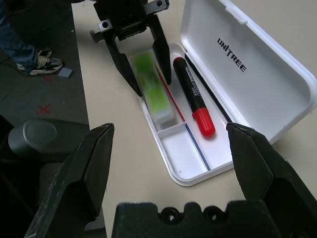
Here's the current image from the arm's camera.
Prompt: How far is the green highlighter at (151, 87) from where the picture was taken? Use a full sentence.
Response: In this image, the depth of the green highlighter at (151, 87) is roughly 23 cm.

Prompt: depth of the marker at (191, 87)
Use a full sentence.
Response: In this image, the depth of the marker at (191, 87) is roughly 24 cm.

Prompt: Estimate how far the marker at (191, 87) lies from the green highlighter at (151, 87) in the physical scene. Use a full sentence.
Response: The green highlighter at (151, 87) and the marker at (191, 87) are 5 cm apart.

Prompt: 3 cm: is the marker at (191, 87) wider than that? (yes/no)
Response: No

